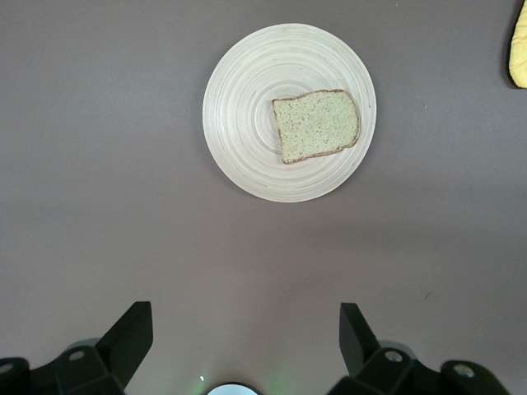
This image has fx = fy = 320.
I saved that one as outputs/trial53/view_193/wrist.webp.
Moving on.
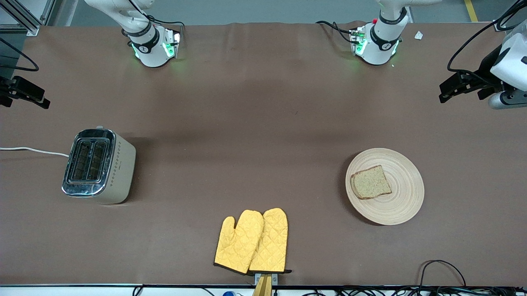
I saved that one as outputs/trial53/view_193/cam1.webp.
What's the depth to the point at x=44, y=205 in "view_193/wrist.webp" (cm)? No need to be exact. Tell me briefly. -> Maybe 64 centimeters.
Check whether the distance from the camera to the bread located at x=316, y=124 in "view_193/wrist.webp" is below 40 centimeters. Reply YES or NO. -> NO
